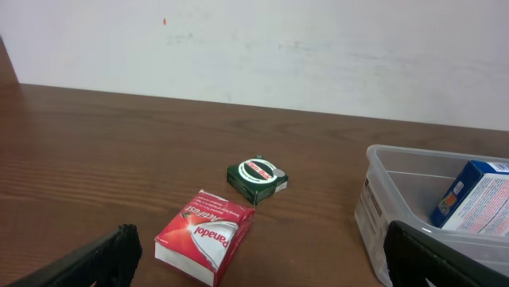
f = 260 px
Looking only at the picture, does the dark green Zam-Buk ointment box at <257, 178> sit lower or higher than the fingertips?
The dark green Zam-Buk ointment box at <257, 178> is higher in the picture.
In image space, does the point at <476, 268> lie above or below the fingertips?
The point at <476, 268> appears below the fingertips in the photo.
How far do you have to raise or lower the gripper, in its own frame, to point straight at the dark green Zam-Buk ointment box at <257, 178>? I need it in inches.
Go 4.8 inches down.
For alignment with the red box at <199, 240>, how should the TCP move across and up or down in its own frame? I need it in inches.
It's 2.1 inches to the left and 4.6 inches down in the gripper's frame.
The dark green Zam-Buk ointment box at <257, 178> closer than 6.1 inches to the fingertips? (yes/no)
No
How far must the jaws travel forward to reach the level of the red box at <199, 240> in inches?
4.3 inches along the approach axis.
